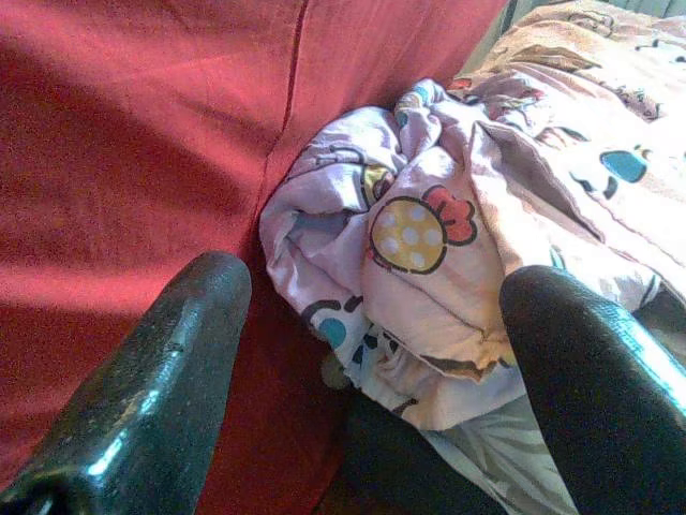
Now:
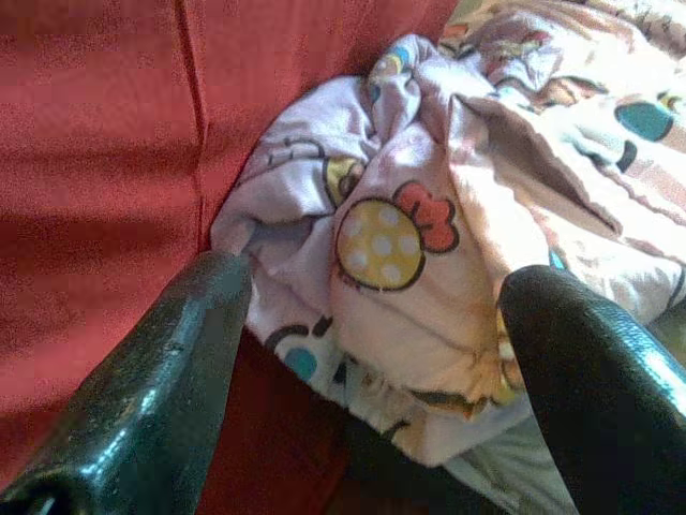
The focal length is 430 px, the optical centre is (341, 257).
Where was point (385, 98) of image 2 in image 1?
[412, 123]
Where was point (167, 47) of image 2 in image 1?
[285, 51]
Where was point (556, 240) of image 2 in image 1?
[555, 242]
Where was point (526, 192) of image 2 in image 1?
[530, 204]
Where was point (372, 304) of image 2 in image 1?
[400, 282]
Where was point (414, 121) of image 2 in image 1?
[435, 145]
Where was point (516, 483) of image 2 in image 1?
[507, 469]
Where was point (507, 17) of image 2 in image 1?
[508, 76]
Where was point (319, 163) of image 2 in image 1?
[359, 168]
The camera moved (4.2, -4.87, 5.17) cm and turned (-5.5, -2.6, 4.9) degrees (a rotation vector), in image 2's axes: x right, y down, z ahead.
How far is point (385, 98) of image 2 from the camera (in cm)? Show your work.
In image 1: (412, 123)
Lens distortion: small
Corrected for the turn = (412, 123) rotated by (5.5, 2.6, -4.9) degrees = (421, 68)
Parallax in x = 421 − 385 = 36 px
Pixels from centre = 421 − 341 = 80 px
Depth = (focal length × move right − pixels from centre × move ahead) ÷ parallax = (430 × 4.2 − 80 × 5.17) ÷ 36 = (1806 − 413.6) ÷ 36 = 1392.4 ÷ 36 = 38.7 cm
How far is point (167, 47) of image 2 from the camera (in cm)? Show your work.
In image 1: (285, 51)
Lens distortion: small
Corrected for the turn = (285, 51) rotated by (5.5, 2.6, -4.9) degrees = (282, 4)
Parallax in x = 282 − 167 = 115 px
Pixels from centre = 282 − 341 = -59 px
Depth = (focal length × move right − pixels from centre × move ahead) ÷ parallax = (430 × 4.2 − (-59) × 5.17) ÷ 115 = (1806 − (-305.03)) ÷ 115 = 2111.03 ÷ 115 = 18.4 cm
